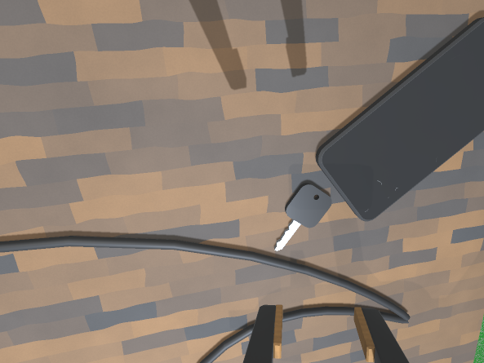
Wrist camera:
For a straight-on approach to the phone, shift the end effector eight centimetres right and six centimetres up.
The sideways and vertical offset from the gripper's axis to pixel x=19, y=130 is fifteen centimetres left and six centimetres up.
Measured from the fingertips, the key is eleven centimetres away.
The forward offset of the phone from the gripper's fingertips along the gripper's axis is twelve centimetres.
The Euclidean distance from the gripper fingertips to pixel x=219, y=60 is fourteen centimetres.
